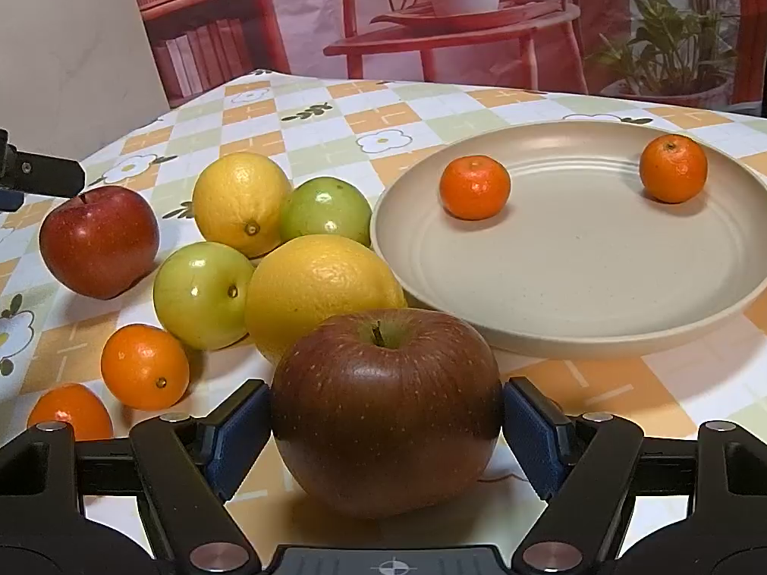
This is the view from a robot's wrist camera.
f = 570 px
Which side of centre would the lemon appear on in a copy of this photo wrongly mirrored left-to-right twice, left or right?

Left.

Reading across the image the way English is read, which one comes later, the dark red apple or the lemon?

The dark red apple.

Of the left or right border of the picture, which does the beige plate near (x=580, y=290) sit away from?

Left.

